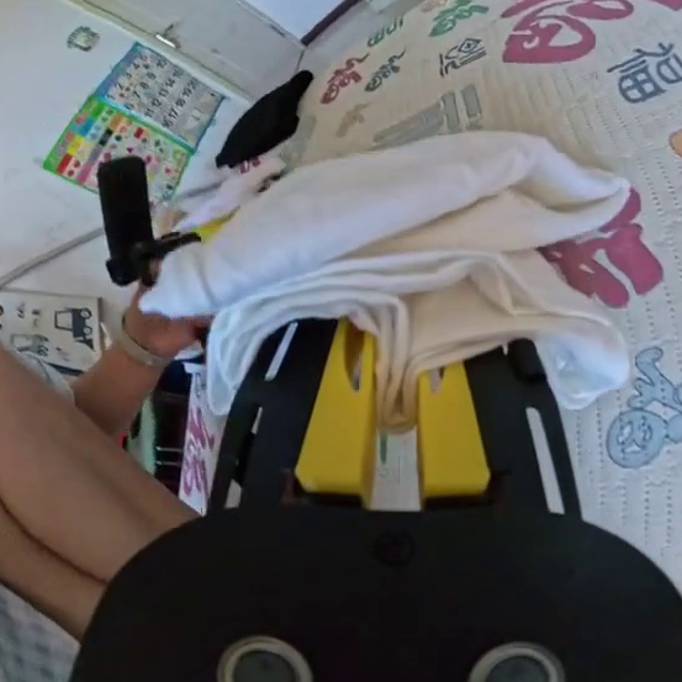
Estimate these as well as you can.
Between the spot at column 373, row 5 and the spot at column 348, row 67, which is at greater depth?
the spot at column 373, row 5
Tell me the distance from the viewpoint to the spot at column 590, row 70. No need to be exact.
19 centimetres
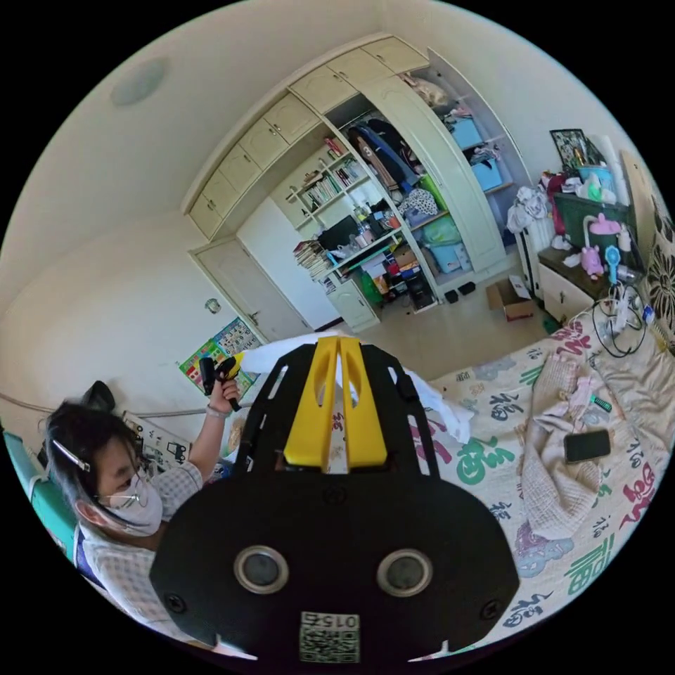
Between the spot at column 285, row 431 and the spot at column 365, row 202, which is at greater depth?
the spot at column 365, row 202
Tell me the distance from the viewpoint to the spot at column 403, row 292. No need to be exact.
247 centimetres
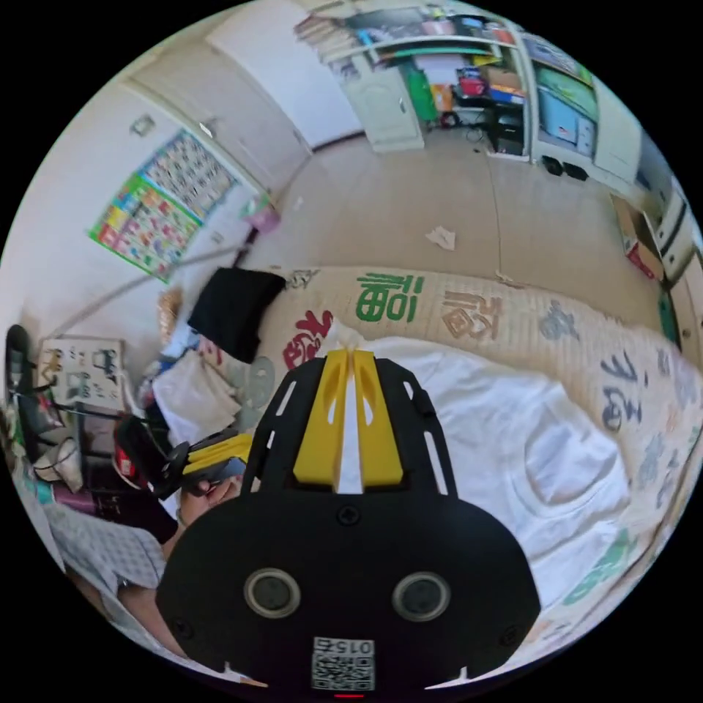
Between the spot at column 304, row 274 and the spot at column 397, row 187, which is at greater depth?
the spot at column 397, row 187
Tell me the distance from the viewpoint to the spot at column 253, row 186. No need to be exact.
120 centimetres
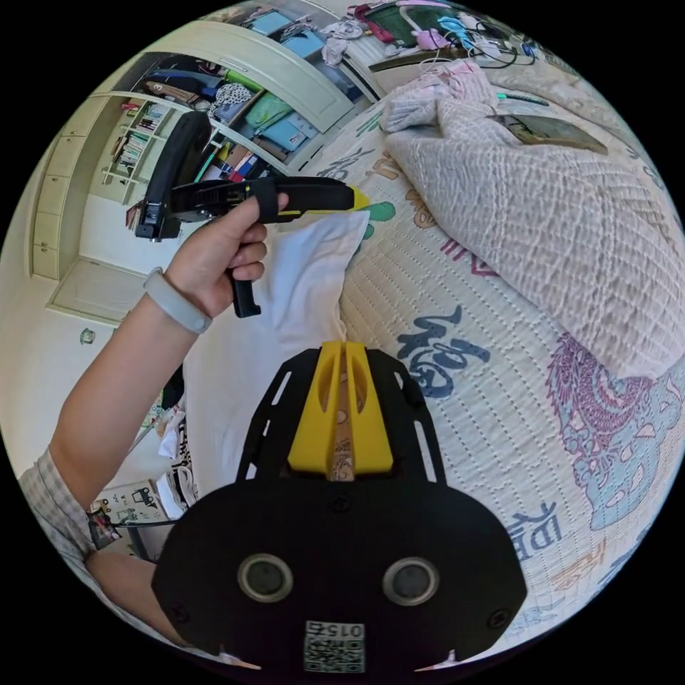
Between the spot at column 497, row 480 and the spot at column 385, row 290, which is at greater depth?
the spot at column 385, row 290
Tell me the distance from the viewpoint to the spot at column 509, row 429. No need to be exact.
9 centimetres
